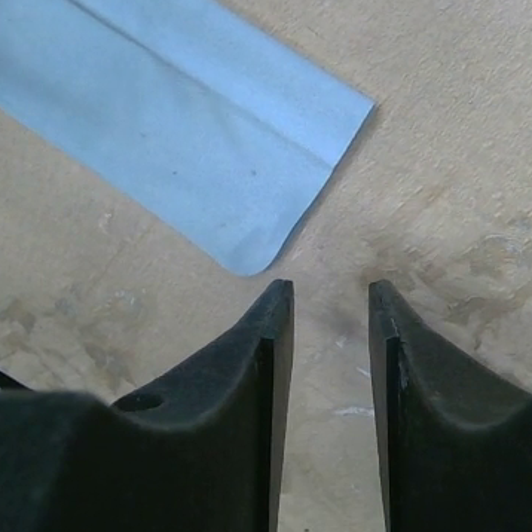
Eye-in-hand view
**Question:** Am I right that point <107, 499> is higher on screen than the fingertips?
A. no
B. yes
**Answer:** A.

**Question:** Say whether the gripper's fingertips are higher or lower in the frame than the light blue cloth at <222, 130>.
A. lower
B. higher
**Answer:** A.

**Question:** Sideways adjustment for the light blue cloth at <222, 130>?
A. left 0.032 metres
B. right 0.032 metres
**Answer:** A.

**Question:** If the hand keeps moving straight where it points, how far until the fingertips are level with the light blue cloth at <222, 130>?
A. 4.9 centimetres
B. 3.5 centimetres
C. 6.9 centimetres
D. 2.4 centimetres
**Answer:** A.

